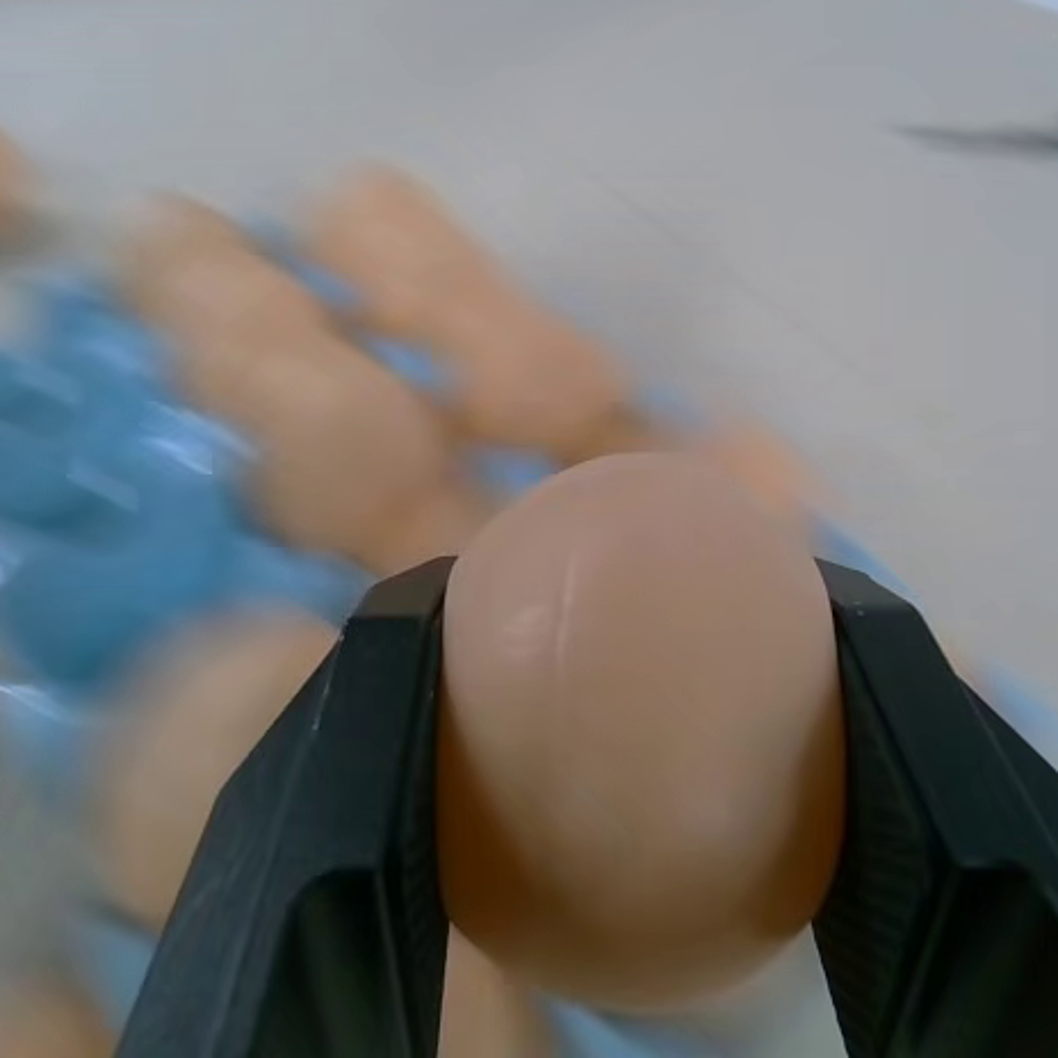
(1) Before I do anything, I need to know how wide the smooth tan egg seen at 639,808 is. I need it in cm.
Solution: 3.1 cm
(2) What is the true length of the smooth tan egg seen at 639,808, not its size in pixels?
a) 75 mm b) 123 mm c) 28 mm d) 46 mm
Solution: d
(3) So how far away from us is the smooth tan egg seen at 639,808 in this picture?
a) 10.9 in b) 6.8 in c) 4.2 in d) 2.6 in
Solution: d
